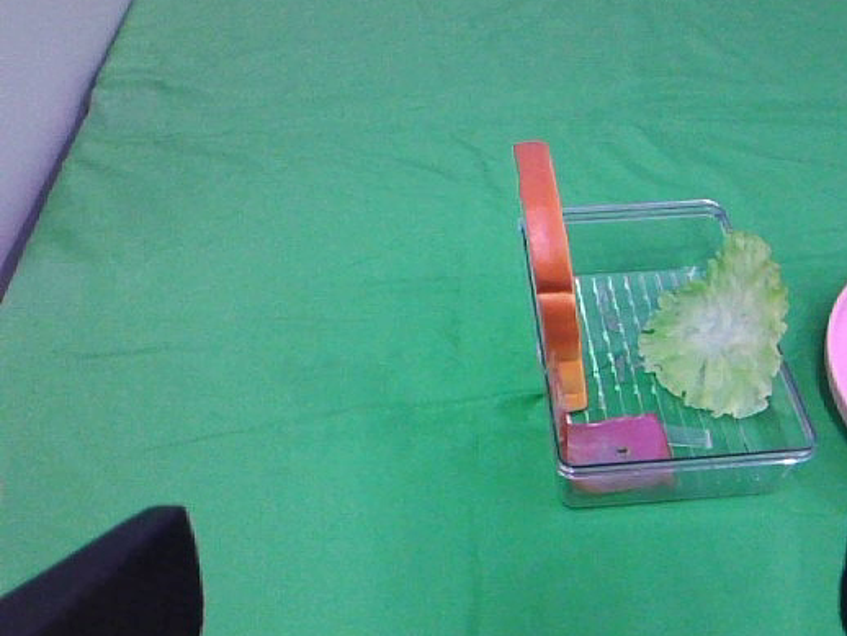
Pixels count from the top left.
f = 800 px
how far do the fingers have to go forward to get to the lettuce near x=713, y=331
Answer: Around 362 mm.
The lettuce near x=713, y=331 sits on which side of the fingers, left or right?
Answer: Right.
